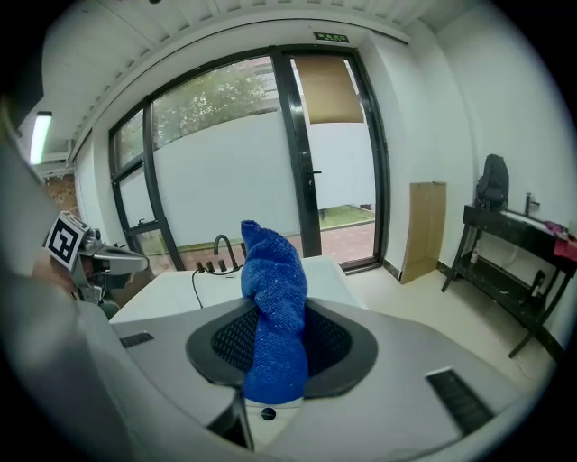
range to the spot at pixel (310, 281): 887 millimeters
camera range to the spot at pixel (382, 176): 1127 millimeters
camera-to-spot at pixel (292, 191) distance: 1247 millimeters
